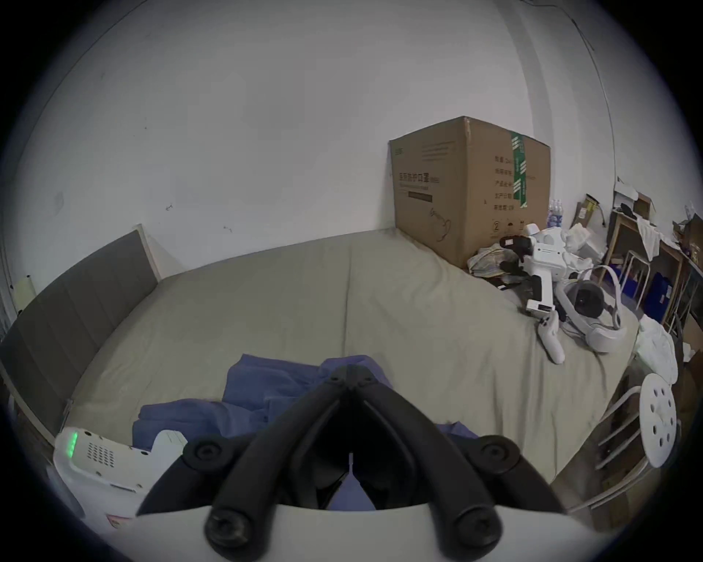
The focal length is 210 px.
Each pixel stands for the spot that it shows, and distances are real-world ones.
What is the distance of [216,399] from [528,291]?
80.6 centimetres

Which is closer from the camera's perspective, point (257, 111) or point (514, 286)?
point (514, 286)

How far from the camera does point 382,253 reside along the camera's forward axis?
2.640ft

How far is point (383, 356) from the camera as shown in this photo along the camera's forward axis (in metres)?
0.365

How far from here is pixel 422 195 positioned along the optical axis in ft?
2.575

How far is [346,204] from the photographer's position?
1.052 m

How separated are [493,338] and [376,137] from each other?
104.1 cm

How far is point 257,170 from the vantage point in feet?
2.844

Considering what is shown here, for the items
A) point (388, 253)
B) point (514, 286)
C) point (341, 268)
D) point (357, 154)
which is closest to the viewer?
point (514, 286)

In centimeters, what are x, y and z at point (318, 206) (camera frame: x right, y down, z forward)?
(-16.9, -39.0, 102.3)

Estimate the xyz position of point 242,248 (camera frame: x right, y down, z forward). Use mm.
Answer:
(-589, -180, 1024)

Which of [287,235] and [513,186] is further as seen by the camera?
[287,235]

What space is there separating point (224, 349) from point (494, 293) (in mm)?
709

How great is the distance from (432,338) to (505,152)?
25.62 inches

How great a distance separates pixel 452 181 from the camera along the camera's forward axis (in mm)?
575

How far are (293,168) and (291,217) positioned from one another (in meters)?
0.254

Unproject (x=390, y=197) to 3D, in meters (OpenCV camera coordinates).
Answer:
(0.215, -0.468, 1.080)

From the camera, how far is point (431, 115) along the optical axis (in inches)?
34.46

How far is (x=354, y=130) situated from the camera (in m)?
0.870

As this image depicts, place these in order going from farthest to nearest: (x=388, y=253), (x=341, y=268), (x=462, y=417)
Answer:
(x=388, y=253)
(x=341, y=268)
(x=462, y=417)

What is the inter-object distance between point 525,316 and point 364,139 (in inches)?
40.46

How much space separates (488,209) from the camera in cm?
55.8

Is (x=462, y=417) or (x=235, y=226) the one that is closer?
(x=462, y=417)
